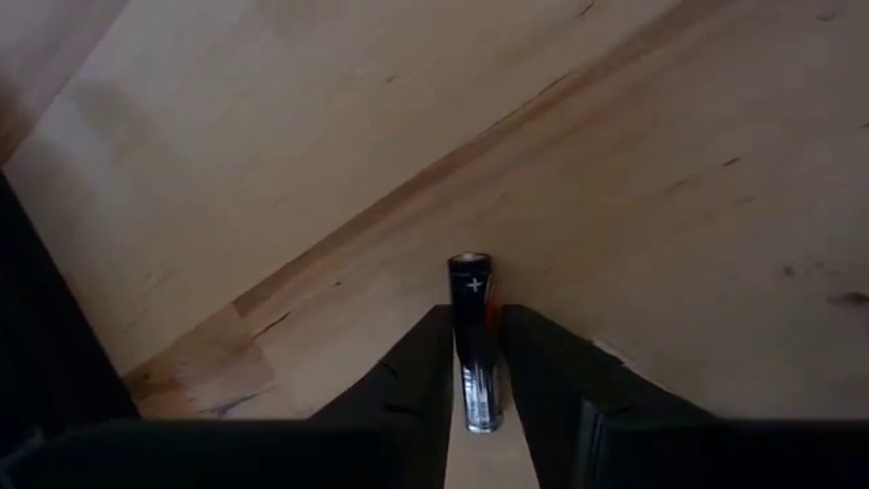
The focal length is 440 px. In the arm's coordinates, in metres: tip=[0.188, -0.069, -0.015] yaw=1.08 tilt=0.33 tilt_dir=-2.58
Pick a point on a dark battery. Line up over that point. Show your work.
Dark battery: at (473, 338)
Going straight down, the gripper lands at: (478, 325)
Error right in the image ≈ 0.000 m
Error up in the image ≈ -0.001 m
Image right, in the arm's axes = (cos(yaw), sin(yaw)) = (cos(1.08), sin(1.08)) = (0.471, 0.882)
Image up, in the arm's axes = (-sin(yaw), cos(yaw)) = (-0.882, 0.471)
Move = error right · image right + error up · image up = 0.000 · (0.471, 0.882) + (-0.001) · (-0.882, 0.471) = (0.001, 0.000) m
New position = tip + move = (0.188, -0.069) + (0.001, 0.000) = (0.189, -0.069) m
Length of the move = √(0.001² + 0.000²) = 0.001 m
Already lined up (within 0.02 m)? 0.001 < 0.02, so yes
